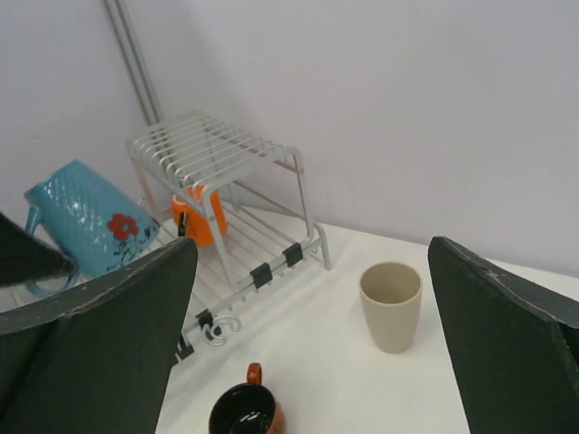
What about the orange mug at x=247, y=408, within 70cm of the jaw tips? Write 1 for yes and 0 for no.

1

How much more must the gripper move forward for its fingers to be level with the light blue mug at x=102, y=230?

12.5cm

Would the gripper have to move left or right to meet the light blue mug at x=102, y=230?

Left

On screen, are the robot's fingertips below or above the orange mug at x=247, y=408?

Above

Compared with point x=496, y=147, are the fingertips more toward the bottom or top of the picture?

Bottom

